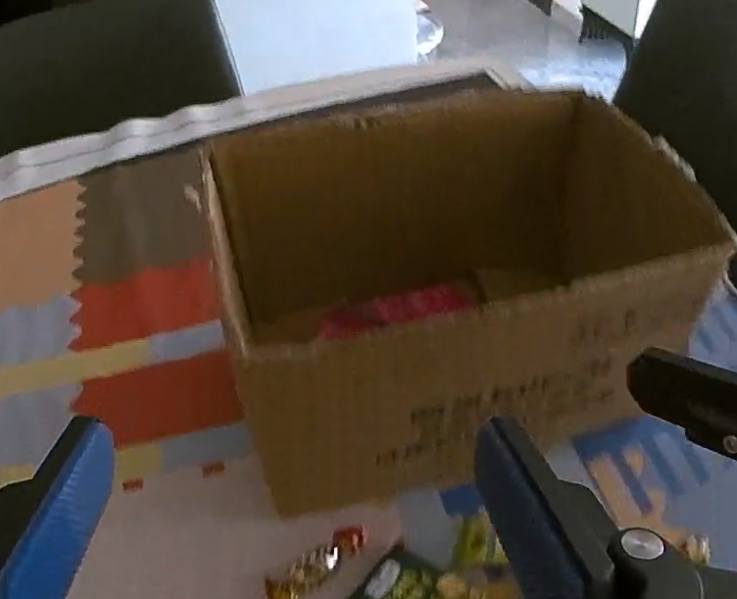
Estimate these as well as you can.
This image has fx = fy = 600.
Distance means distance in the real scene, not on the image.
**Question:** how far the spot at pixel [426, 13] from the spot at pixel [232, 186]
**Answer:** 199.4 cm

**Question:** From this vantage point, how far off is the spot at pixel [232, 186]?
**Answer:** 31.7 cm

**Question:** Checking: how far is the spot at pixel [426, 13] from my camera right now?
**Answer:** 202.7 cm

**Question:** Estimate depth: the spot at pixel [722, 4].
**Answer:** 64.1 cm

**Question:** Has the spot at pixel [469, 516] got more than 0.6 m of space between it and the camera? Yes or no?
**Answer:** No

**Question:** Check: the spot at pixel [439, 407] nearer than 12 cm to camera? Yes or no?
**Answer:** No

